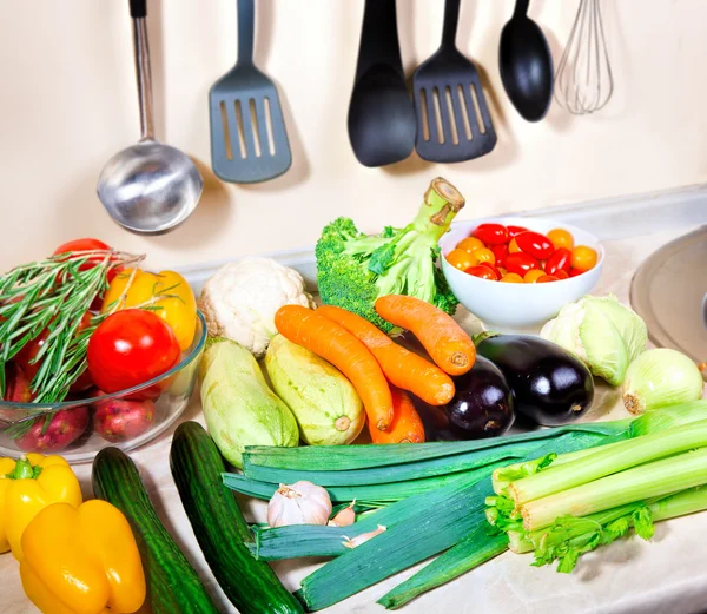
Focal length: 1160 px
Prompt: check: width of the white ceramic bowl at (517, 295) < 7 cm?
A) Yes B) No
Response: B)

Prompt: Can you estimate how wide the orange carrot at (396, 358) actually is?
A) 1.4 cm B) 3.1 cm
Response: B)

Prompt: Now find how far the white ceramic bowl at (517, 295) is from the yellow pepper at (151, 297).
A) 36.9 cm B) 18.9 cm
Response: A)

